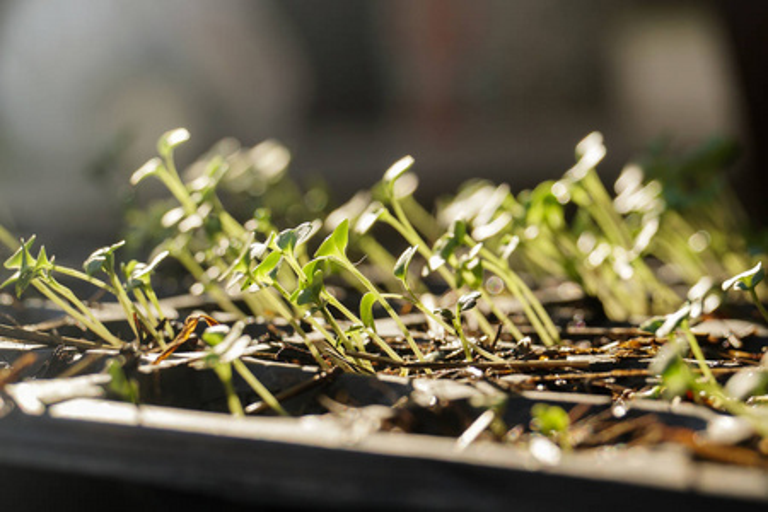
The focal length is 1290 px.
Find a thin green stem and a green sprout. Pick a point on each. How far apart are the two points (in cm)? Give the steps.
Thin green stem: at (79, 314), depth ≈ 47.2 cm
Green sprout: at (229, 360), depth ≈ 36.6 cm
Gap in the image plane ≈ 6.8 cm
Depth gap = 47.2 - 36.6 = 10.6 cm
Distance = √(gap in the image plane² + depth gap²) = √(6.8² + 10.6²) = 12.6 cm
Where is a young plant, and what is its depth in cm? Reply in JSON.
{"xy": [340, 258], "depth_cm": 42.9}
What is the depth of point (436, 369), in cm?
43.1
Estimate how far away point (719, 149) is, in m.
0.598
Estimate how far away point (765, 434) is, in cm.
33.1
